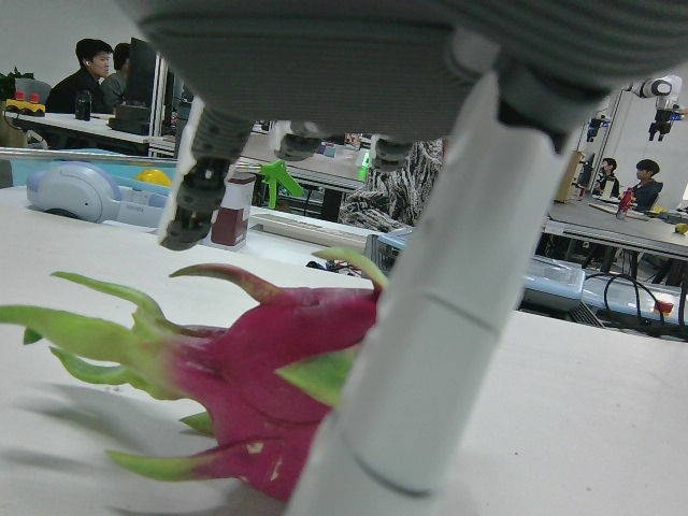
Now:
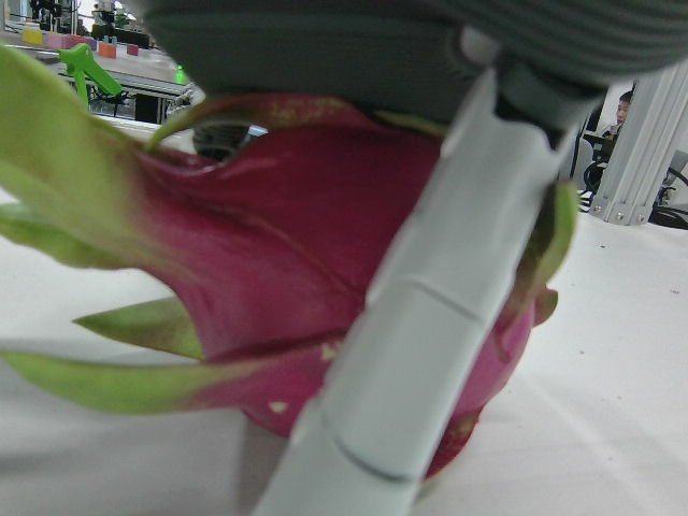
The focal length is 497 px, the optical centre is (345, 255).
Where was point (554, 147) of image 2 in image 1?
on the gripper
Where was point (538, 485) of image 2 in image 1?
out of view
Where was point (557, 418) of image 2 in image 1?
out of view
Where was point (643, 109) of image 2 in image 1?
out of view
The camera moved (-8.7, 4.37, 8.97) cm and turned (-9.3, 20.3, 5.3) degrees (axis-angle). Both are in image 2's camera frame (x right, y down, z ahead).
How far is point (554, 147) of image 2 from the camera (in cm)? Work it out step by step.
Match in image 1: it moves with the camera, so can't triangulate
Estimated depth ~ 7.0 cm
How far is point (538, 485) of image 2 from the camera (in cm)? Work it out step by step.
Match in image 1: out of view, so can't triangulate
Estimated depth ~ 15.5 cm
